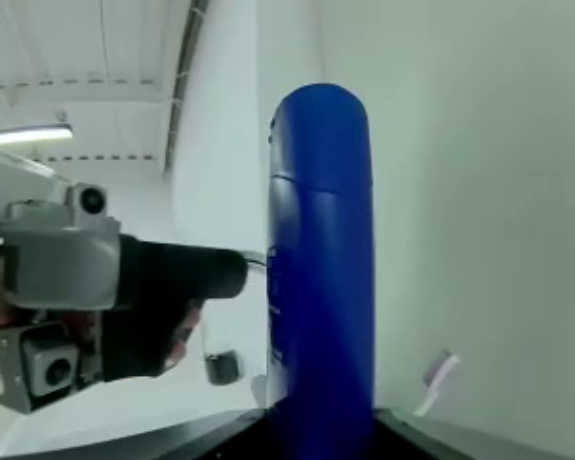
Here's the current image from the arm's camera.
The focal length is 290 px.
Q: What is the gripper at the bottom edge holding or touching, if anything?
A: A blue bottle-like container
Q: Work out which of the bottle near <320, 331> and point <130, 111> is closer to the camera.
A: the bottle near <320, 331>
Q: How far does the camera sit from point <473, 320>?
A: 33.2 cm
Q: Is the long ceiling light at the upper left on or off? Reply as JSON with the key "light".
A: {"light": "on"}
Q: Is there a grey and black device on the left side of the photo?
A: Yes, there is.
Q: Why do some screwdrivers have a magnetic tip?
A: A magnetic tip holds steel screws in place so they are easier to start and less likely to drop.
